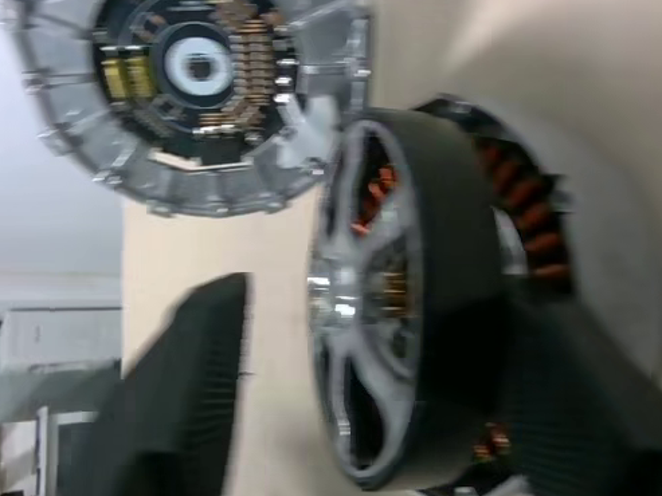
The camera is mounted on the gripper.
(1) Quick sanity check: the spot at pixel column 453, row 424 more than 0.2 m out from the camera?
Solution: no
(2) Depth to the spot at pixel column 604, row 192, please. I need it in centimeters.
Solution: 10.2 cm
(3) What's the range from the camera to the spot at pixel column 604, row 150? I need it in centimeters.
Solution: 11.7 cm
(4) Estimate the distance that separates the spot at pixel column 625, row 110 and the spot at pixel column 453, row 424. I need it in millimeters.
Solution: 76 mm
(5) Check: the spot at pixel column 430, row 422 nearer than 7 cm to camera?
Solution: no
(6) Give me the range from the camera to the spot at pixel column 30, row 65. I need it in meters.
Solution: 0.128 m
